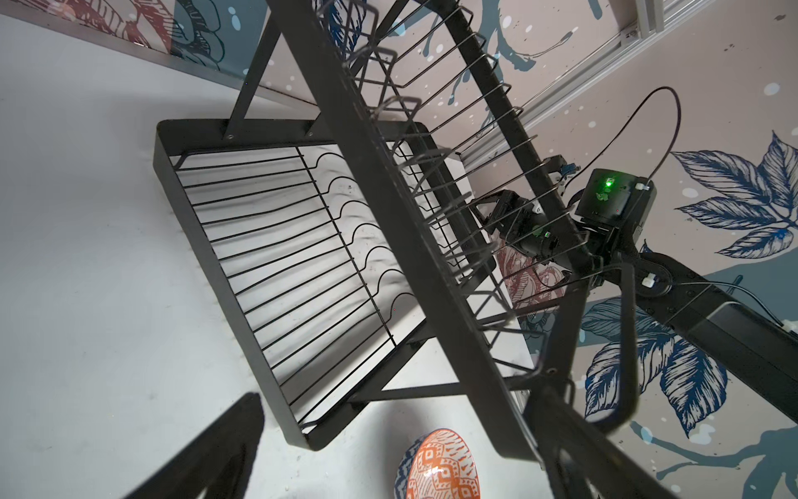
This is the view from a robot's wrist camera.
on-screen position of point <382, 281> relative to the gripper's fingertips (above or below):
above
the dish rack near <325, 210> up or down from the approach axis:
down
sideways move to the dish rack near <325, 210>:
left by 9 cm
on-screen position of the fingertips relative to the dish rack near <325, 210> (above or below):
below
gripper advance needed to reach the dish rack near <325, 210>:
28 cm
